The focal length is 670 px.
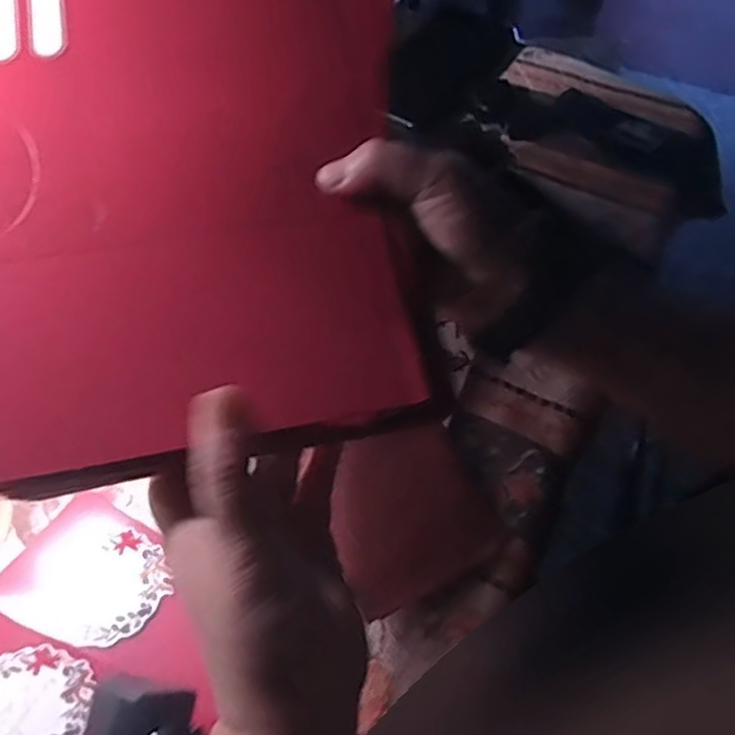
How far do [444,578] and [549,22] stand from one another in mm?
1525

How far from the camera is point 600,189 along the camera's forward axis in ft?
1.745

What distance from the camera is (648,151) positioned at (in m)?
0.548

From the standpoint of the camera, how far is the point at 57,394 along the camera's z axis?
260 millimetres

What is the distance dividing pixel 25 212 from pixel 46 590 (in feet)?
0.796

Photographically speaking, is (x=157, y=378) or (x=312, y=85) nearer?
(x=157, y=378)

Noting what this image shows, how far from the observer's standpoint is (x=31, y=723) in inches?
13.46

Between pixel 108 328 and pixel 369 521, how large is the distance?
212 mm

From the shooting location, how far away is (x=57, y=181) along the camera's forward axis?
0.283 metres

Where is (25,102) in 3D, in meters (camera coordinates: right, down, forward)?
(-0.146, -0.113, 0.292)

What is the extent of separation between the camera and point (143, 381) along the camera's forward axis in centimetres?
26.6

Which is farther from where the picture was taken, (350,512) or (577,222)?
(577,222)

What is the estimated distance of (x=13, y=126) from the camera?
11.38 inches

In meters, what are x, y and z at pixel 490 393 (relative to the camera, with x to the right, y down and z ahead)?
(0.084, 0.018, 0.458)

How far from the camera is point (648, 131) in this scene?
21.26 inches

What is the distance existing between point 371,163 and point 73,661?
12.18 inches

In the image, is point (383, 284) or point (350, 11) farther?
point (350, 11)

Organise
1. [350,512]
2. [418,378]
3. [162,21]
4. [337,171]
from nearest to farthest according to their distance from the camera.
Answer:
[418,378] < [337,171] < [162,21] < [350,512]

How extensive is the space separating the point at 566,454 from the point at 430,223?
0.212m

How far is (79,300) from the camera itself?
271 mm

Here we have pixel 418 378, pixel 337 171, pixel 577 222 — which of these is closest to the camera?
pixel 418 378

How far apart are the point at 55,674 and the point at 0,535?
0.374 feet

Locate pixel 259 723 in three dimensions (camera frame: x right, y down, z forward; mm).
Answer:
(-34, 112, 215)
